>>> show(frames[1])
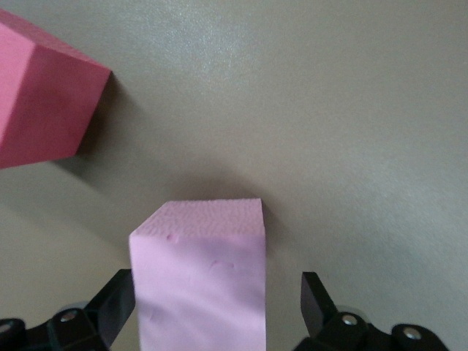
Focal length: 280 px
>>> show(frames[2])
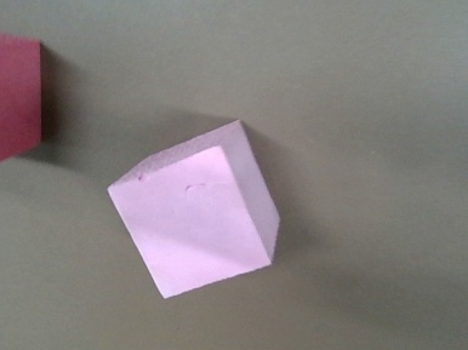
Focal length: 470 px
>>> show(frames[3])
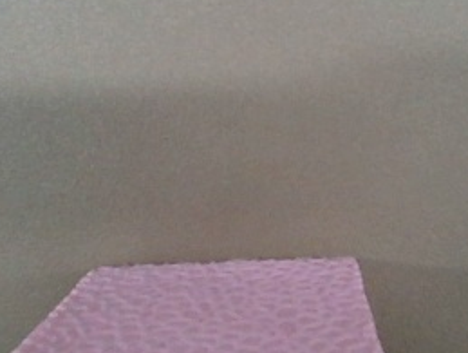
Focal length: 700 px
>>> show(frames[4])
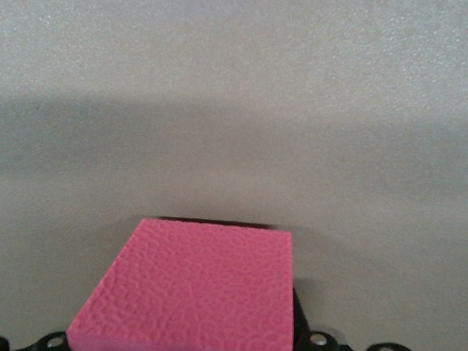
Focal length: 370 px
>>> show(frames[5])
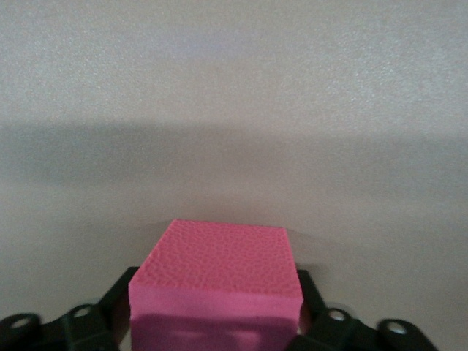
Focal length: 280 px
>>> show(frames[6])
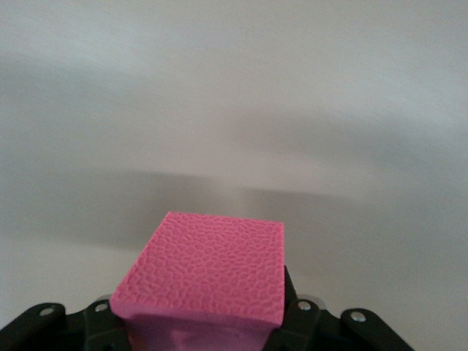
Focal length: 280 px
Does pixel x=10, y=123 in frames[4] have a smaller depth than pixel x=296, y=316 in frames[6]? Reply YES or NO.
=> NO
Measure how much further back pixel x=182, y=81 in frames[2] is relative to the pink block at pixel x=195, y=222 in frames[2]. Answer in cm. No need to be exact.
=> 4 centimeters
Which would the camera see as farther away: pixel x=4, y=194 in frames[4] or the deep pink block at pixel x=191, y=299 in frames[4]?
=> pixel x=4, y=194 in frames[4]
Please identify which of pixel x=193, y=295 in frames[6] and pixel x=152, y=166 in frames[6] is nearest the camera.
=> pixel x=193, y=295 in frames[6]
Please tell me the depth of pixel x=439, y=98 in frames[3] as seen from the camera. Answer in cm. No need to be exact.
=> 14 centimeters
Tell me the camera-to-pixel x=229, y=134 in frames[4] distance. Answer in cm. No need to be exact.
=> 15 centimeters
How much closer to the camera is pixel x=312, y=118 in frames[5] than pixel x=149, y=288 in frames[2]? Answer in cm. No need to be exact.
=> 17 centimeters
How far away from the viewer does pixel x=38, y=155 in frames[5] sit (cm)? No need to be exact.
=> 15 centimeters
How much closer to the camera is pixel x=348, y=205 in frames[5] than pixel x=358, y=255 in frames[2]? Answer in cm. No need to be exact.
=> 13 centimeters
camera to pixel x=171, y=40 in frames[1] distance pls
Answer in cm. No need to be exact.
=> 16 centimeters
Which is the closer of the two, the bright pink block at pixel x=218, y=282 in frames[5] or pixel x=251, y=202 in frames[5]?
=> the bright pink block at pixel x=218, y=282 in frames[5]
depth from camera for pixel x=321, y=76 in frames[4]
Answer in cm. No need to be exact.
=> 14 centimeters
